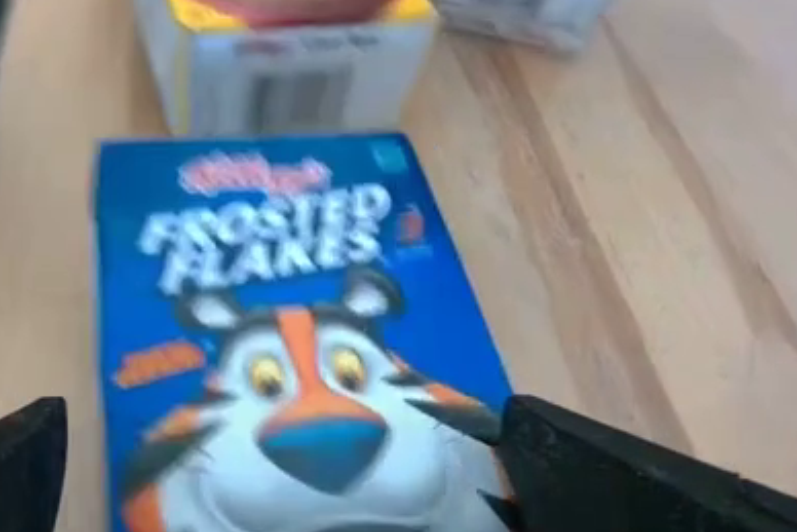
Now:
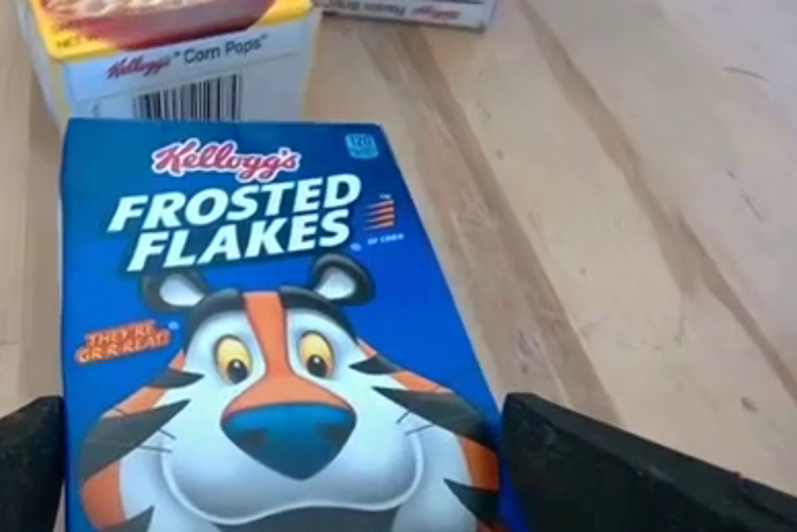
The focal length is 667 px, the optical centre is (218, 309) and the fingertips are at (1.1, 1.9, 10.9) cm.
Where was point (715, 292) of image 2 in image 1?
[783, 332]
